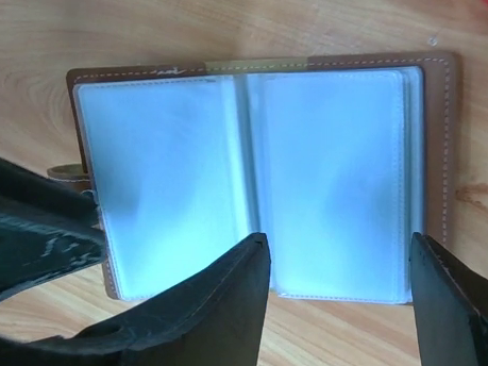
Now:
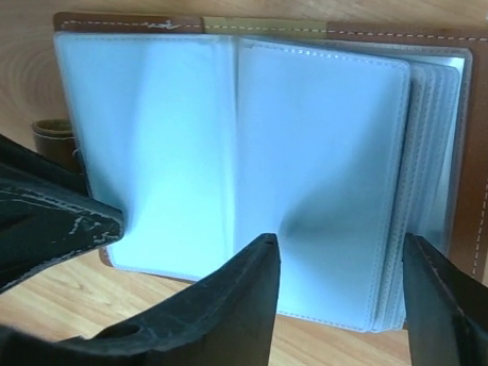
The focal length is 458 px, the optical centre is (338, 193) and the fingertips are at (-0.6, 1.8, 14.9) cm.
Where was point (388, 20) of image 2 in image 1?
[353, 48]
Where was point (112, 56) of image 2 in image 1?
[125, 101]
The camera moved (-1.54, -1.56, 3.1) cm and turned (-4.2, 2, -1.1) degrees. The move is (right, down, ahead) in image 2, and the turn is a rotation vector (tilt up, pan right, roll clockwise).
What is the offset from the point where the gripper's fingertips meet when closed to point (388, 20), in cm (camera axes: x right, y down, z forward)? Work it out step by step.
In image 1: (353, 48)
Lens distortion: small
Corrected for the turn = (353, 48) rotated by (4.2, -2, 1.1) degrees = (340, 10)
Parallax in x = 340 - 388 = -48 px
Pixels from centre = 340 - 338 = 2 px
Depth = (focal length * move right - pixels from centre * move ahead) / parallax = (458 * (-1.54) - 2 * 3.1) / (-48) = (-705.32 - 6.2) / (-48) = -711.52 / (-48) = 14.8 cm
Right of the camera = (x - centre x) * depth / focal length = (388 - 338) * 14.8 / 458 = 1.6 cm
Down from the camera = (y - centre y) * depth / focal length = (20 - 193) * 14.8 / 458 = -5.6 cm
Offset = (right, down, depth) - fingertips = (1.6, -5.6, 14.8) - (-0.6, 1.8, 14.9) = (2.2, -7.4, -0.1) cm
Between the fingers? no
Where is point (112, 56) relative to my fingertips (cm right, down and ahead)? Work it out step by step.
In image 1: (125, 101)
Lens distortion: small
Corrected for the turn = (125, 101) rotated by (4.2, -2, 1.1) degrees = (103, 59)
Parallax in x = 103 - 112 = -9 px, too small to triangulate
Estimated depth ≈ 15.1 cm
Right of the camera = (x - centre x) * depth / focal length = (112 - 338) * 15.1 / 458 = -7.5 cm
Down from the camera = (y - centre y) * depth / focal length = (56 - 193) * 15.1 / 458 = -4.5 cm
Offset = (right, down, depth) - fingertips = (-7.5, -4.5, 15.1) - (-0.6, 1.8, 14.9) = (-6.9, -6.3, 0.2) cm
Between the fingers? no
